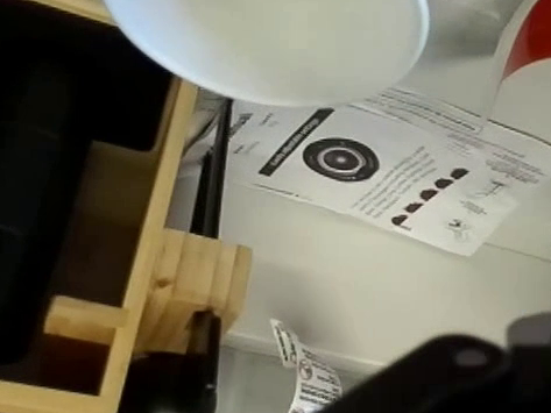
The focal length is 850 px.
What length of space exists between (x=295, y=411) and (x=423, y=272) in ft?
0.529

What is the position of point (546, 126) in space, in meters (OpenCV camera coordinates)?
(0.144, -0.043, 0.440)

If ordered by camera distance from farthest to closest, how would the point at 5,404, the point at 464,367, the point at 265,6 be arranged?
1. the point at 5,404
2. the point at 265,6
3. the point at 464,367

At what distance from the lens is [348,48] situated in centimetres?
25.0

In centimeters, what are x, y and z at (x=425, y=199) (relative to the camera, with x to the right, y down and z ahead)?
(9.1, -0.4, 51.4)

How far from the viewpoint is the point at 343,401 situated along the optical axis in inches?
4.38

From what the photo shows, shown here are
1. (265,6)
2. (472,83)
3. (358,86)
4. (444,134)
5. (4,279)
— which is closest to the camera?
(265,6)

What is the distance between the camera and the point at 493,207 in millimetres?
510

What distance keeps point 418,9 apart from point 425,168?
0.264 metres

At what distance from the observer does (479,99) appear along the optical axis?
16.87 inches

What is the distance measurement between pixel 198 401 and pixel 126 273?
9.3 cm

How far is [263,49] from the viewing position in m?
0.256

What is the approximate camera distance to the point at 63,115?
1.403 ft

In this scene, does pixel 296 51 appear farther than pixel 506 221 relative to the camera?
No

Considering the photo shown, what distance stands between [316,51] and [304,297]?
28.7 centimetres

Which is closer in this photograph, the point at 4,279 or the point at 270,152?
the point at 4,279

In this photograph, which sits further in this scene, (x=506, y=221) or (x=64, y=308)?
(x=506, y=221)

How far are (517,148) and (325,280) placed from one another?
0.148 metres

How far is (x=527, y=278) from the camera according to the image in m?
0.570

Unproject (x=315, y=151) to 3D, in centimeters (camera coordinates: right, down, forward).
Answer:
(2.3, -3.1, 48.9)

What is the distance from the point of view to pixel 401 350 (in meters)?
0.527

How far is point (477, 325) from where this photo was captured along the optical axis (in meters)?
0.548

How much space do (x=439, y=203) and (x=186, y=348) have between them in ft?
0.606
